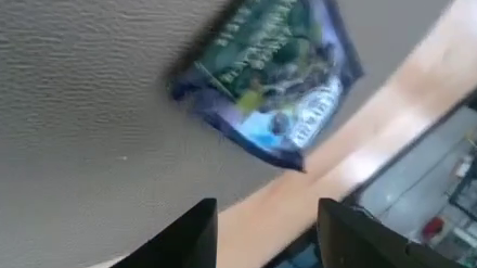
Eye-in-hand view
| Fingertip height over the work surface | 41 millimetres |
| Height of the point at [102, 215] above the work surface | 0 millimetres |
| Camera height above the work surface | 84 millimetres |
